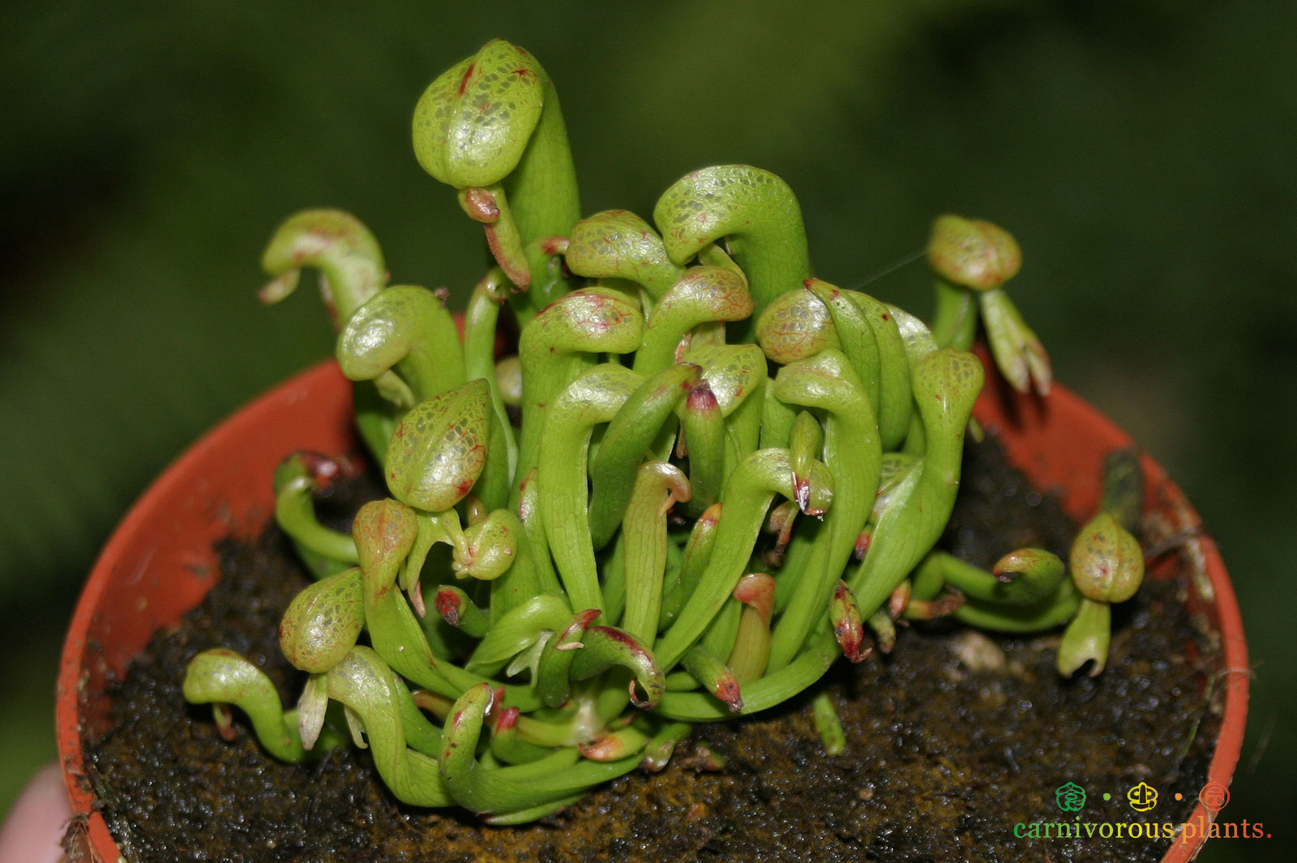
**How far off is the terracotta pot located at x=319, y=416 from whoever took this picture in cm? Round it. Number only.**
12

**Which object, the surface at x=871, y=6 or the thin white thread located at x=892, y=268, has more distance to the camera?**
surface at x=871, y=6

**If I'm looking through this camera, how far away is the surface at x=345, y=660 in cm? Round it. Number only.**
9

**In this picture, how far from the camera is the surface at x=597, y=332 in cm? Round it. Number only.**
9

